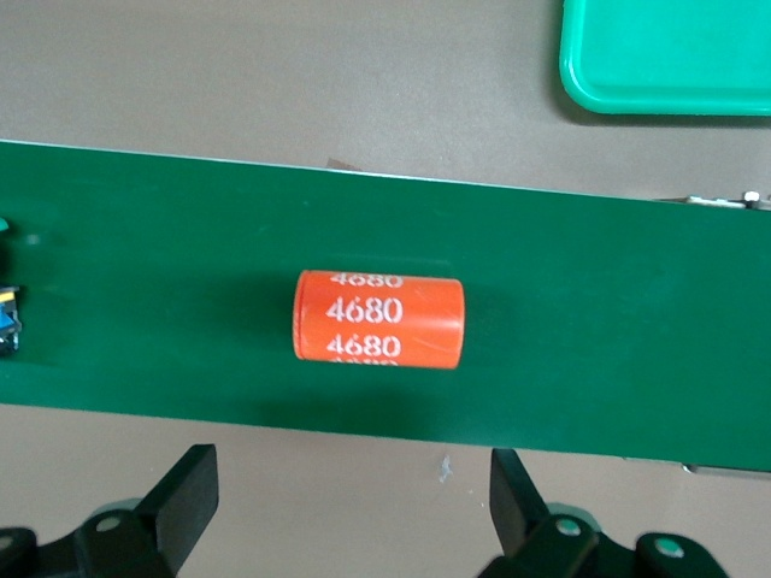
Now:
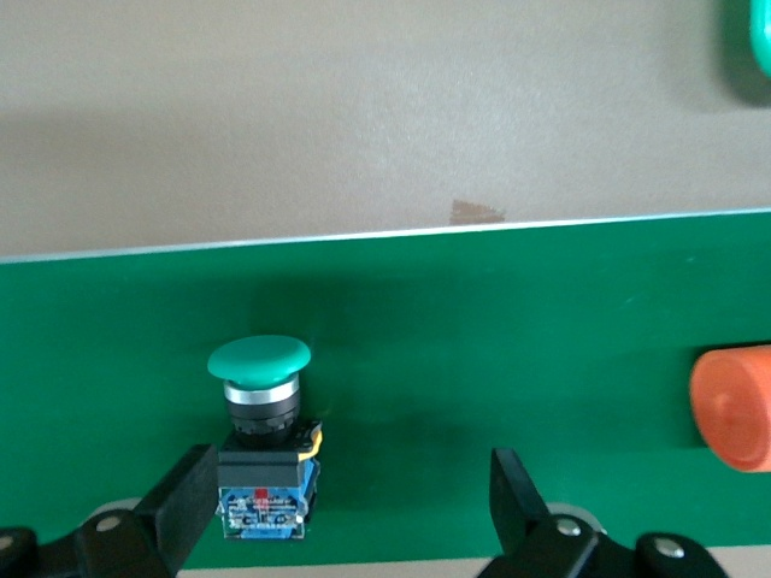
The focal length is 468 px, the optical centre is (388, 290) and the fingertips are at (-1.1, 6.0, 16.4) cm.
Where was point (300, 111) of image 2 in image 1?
[213, 65]
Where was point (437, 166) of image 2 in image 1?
[318, 128]
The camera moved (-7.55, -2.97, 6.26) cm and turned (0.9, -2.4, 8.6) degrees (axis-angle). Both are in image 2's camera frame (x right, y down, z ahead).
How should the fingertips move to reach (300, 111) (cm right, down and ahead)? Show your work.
Same point in image 1: (213, 65)
Lens distortion: small
Without the rotation = (213, 65) rotated by (-0.9, 2.4, -8.6) degrees = (206, 104)
Parallax in x = 206 - 300 = -94 px
Pixels from centre = 206 - 388 = -182 px
Depth = (focal length × move right - pixels from centre × move ahead) / parallax = (468 × (-7.55) - (-182) × 6.26) / (-94) = (-3533.4 - (-1139.32)) / (-94) = -2394.08 / (-94) = 25.5 cm
Right of the camera = (x - centre x) × depth / focal length = (300 - 388) × 25.5 / 468 = -4.8 cm
Down from the camera = (y - centre y) × depth / focal length = (111 - 290) × 25.5 / 468 = -9.8 cm
Offset = (right, down, depth) - fingertips = (-4.8, -9.8, 25.5) - (-1.1, 6.0, 16.4) = (-3.7, -15.8, 9.1) cm
Between the fingers? no
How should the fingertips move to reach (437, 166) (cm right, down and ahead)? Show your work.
Same point in image 1: (318, 128)
Lens distortion: small
Without the rotation = (318, 128) rotated by (-0.9, 2.4, -8.6) degrees = (316, 148)
Parallax in x = 316 - 437 = -121 px
Pixels from centre = 316 - 388 = -72 px
Depth = (focal length × move right - pixels from centre × move ahead) / parallax = (468 × (-7.55) - (-72) × 6.26) / (-121) = (-3533.4 - (-450.72)) / (-121) = -3082.68 / (-121) = 25.5 cm
Right of the camera = (x - centre x) × depth / focal length = (437 - 388) × 25.5 / 468 = 2.7 cm
Down from the camera = (y - centre y) × depth / focal length = (166 - 290) × 25.5 / 468 = -6.8 cm
Offset = (right, down, depth) - fingertips = (2.7, -6.8, 25.5) - (-1.1, 6.0, 16.4) = (3.8, -12.8, 9.1) cm
Between the fingers? no
